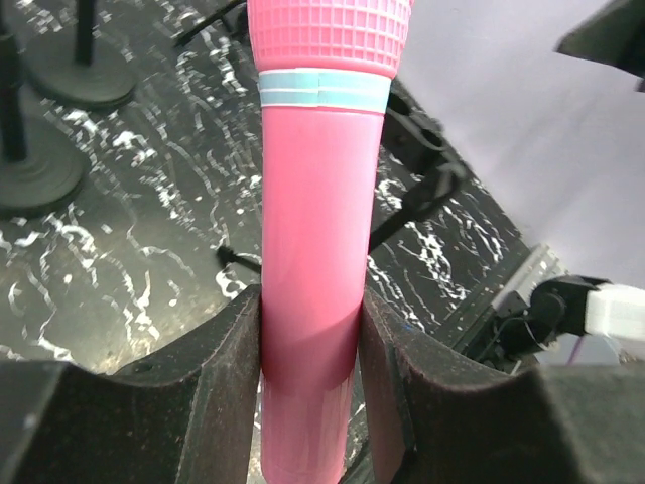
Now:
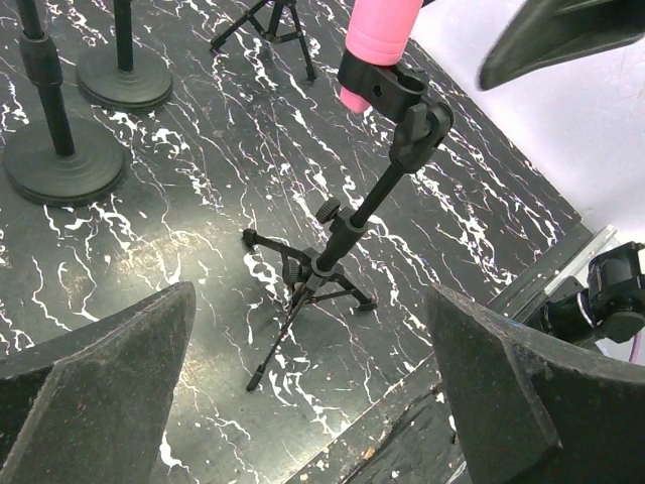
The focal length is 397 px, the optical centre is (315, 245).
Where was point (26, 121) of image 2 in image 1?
out of view
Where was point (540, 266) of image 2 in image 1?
[488, 281]
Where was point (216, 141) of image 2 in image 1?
[184, 148]
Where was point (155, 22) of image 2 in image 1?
[114, 9]
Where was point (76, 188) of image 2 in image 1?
[30, 197]
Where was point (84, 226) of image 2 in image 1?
[38, 241]
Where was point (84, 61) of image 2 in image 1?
[36, 49]
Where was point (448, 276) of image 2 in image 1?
[411, 293]
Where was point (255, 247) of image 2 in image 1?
[228, 265]
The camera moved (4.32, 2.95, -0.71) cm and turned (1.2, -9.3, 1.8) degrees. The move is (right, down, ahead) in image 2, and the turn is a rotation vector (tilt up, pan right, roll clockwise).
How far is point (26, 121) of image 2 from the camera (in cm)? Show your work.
Match in image 1: out of view, so can't triangulate
Depth by eye ≈ 41.8 cm
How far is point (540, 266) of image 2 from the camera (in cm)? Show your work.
Match in image 1: (488, 281)
Lens distortion: small
Corrected for the turn = (488, 281) rotated by (-1.2, 9.3, -1.8) degrees = (573, 286)
Disparity in x = 573 - 540 = 33 px
Pixels from centre = 573 - 315 = 258 px
Depth = (focal length · move right - pixels from centre · move ahead) / disparity = (397 · 4.32 - 258 · (-0.71)) / 33 = (1715.04 - (-183.18)) / 33 = 1898.22 / 33 = 57.5 cm
